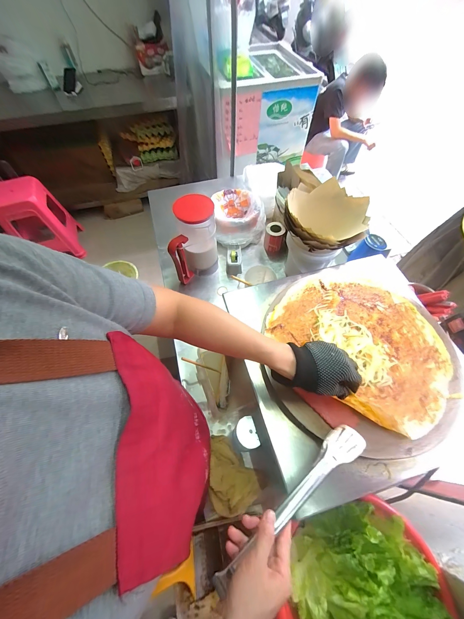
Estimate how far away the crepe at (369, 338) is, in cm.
48.6
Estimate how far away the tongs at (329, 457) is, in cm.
34.1
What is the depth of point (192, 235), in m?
0.70
